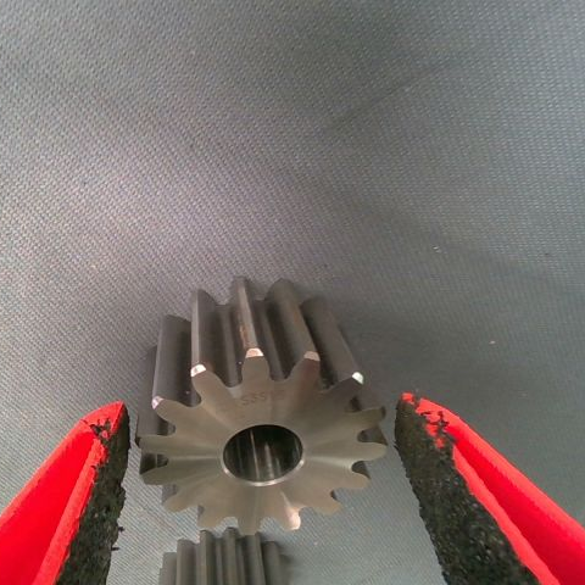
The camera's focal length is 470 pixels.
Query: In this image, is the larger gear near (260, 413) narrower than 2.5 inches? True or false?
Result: True
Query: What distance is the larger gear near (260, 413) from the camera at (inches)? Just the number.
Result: 3.2
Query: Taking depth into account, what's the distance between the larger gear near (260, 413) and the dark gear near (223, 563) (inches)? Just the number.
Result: 3.2
